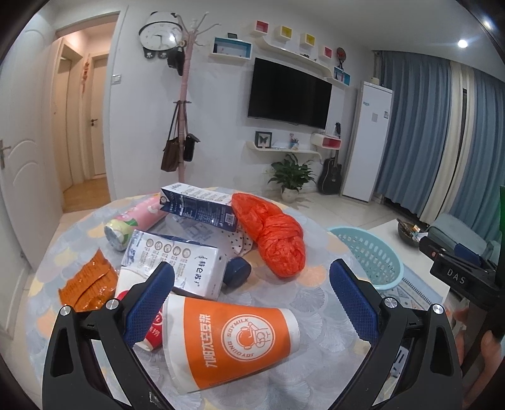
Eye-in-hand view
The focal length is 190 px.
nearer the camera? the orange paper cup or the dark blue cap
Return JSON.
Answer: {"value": "orange paper cup"}
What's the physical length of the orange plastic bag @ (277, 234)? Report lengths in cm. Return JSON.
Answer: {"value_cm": 13.5}
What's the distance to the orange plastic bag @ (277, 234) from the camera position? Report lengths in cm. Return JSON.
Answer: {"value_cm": 27.2}
